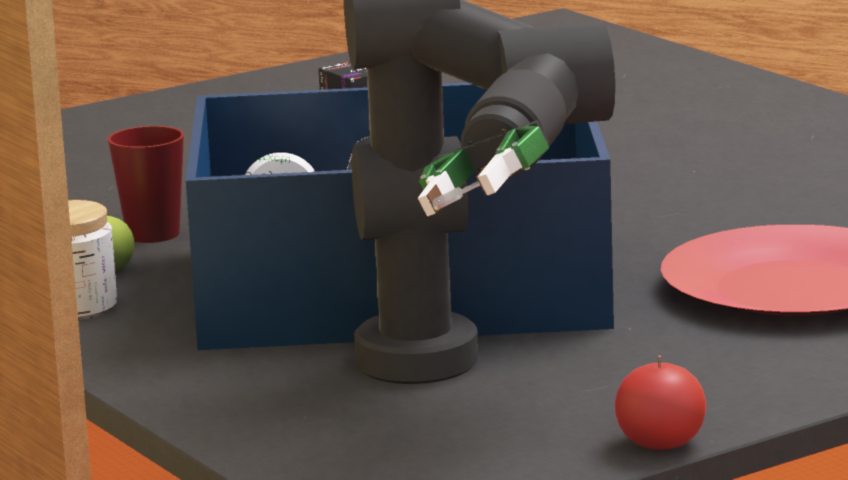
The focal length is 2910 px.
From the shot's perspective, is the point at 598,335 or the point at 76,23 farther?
the point at 76,23

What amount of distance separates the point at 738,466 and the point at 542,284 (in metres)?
0.35

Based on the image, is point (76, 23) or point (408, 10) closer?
point (408, 10)

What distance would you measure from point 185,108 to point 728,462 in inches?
50.69

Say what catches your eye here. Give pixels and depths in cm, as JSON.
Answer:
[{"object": "cup", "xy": [149, 180], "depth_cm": 307.8}]

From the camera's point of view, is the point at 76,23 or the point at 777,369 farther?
the point at 76,23

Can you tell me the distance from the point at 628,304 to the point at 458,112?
305 millimetres

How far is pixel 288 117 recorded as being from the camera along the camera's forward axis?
3022 millimetres

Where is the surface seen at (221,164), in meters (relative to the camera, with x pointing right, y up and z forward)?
(-0.211, 0.079, 3.035)

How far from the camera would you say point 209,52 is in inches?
232.27

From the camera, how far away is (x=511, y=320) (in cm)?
279.2

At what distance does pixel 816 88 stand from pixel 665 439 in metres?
1.19

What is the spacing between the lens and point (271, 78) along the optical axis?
373.0 centimetres

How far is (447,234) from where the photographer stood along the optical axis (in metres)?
2.69

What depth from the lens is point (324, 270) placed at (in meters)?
2.77

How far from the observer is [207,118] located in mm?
3019

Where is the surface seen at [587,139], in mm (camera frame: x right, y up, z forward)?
(162, 100, 2888)

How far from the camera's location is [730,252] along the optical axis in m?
2.96
